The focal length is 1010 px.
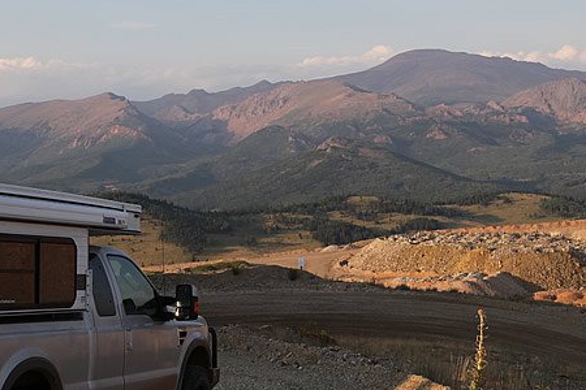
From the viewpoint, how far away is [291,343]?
22.7 metres

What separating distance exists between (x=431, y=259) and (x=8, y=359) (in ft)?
208

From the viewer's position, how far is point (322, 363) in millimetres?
20035

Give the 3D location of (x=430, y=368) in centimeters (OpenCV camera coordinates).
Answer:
(260, 329, 1912)

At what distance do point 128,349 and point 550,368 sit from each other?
13.5 metres

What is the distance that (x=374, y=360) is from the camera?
20.1m

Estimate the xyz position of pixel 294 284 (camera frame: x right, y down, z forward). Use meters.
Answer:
(0.10, 3.81, 43.35)

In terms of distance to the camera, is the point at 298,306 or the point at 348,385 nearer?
the point at 348,385

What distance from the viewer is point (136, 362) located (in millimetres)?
11489

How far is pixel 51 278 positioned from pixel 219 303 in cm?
2465

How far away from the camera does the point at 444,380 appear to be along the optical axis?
57.6 feet

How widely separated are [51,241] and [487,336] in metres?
21.5

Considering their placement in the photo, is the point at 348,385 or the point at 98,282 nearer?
the point at 98,282

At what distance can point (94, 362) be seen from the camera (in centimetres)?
1074

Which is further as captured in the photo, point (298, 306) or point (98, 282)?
point (298, 306)

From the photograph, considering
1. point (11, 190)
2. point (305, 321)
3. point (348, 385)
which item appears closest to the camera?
point (11, 190)

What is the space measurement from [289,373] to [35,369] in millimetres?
9932

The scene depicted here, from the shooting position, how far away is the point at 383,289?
4351 cm

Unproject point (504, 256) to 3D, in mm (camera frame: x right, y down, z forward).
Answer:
(14219, 4166, 67412)

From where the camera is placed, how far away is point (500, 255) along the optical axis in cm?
6742

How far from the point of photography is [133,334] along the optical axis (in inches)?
452

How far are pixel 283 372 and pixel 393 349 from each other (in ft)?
15.0

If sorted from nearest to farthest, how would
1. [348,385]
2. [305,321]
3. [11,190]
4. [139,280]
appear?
[11,190], [139,280], [348,385], [305,321]
